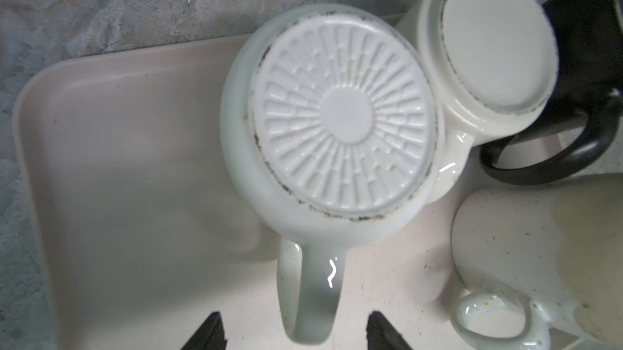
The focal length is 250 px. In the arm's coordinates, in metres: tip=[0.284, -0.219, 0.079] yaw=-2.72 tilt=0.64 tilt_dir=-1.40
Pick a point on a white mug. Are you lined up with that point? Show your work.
White mug: at (552, 250)
Where the gripper would land if lowered straight down: (292, 325)
Gap right in the image ~ 0.139 m
Gap up in the image ~ 0.022 m
Image right, in the arm's axes = (cos(yaw), sin(yaw)) = (cos(-2.72), sin(-2.72)) = (-0.912, -0.409)
Image up, in the arm's axes = (-sin(yaw), cos(yaw)) = (0.409, -0.912)
Move = gap right * image right + gap up * image up = 0.139 * (-0.912, -0.409) + 0.022 * (0.409, -0.912) = (-0.118, -0.077) m
Goal = tip + move = (0.284, -0.219) + (-0.118, -0.077) = (0.166, -0.296) m
Length of the move = sqrt((-0.118)**2 + (-0.077)**2) = 0.141 m
Lined up (within 0.02 m)? 0.141 >= 0.02, so no
